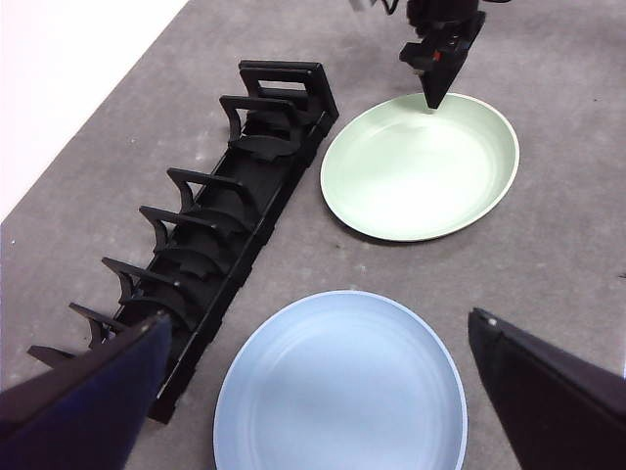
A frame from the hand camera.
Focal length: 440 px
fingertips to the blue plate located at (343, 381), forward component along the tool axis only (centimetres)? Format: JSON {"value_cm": 19.0}
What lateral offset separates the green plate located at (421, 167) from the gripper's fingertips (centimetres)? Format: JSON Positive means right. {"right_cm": 10.7}
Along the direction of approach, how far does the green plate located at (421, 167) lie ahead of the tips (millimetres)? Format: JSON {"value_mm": 355}
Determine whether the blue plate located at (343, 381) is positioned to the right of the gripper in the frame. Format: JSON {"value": true}
